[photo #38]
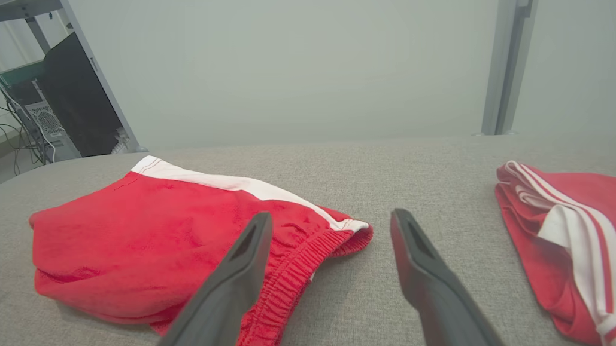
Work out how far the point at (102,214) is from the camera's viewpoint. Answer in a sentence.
Its depth is about 27.8cm.
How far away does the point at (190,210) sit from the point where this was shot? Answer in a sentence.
It's roughly 26.8cm from the lens.
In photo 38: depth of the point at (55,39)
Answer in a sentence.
It's 126.7cm away.
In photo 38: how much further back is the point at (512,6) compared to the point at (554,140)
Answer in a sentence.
That's about 16.7cm.
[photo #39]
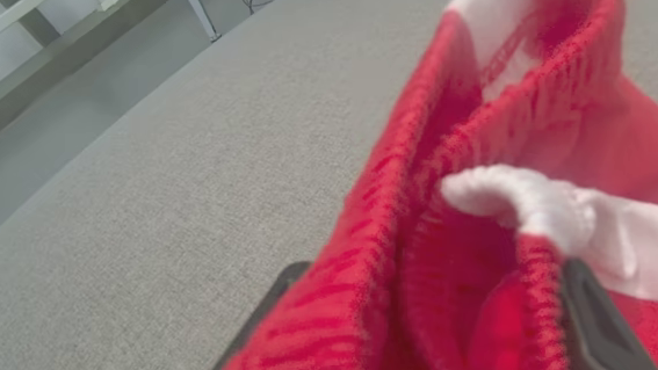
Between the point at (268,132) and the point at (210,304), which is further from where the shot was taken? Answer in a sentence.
The more distant is the point at (268,132).
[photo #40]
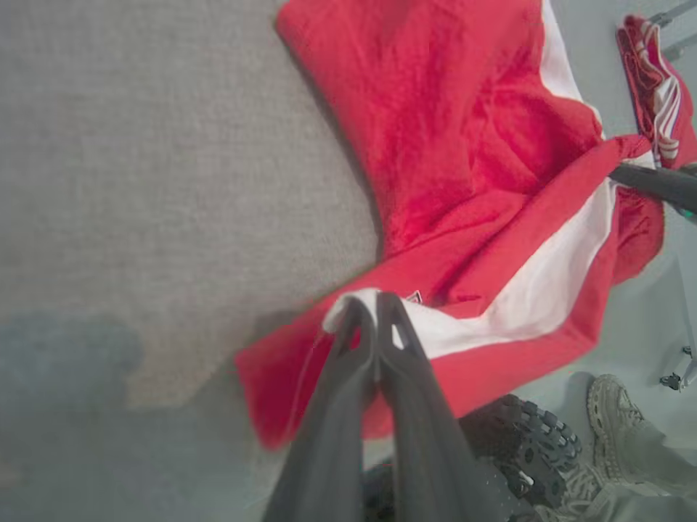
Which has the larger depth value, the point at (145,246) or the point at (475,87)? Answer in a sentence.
The point at (475,87), it's more distant.
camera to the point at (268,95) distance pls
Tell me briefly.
Maybe 16.3cm.
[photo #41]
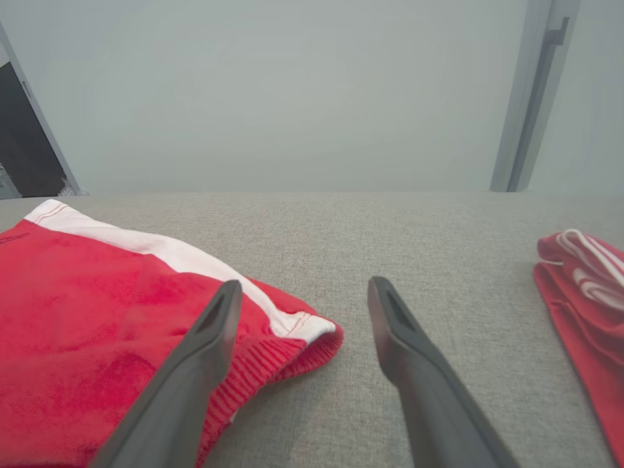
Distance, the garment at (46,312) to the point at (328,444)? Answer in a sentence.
They're about 16.0cm apart.
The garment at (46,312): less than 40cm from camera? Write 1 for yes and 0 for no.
1
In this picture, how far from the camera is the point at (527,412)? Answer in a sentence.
The depth is 12.8cm.
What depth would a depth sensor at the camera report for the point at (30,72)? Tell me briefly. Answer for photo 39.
157.8cm, roughly.
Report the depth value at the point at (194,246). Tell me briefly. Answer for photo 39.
Close to 31.9cm.
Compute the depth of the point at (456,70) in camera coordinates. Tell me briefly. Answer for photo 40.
16.7cm, roughly.
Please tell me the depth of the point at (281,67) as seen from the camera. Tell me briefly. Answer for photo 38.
Around 66.9cm.
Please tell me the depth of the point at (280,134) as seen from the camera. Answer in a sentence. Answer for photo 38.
It's roughly 76.3cm from the lens.
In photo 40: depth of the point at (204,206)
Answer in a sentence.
It's 14.9cm away.
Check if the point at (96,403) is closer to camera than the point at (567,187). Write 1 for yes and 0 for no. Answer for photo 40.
1
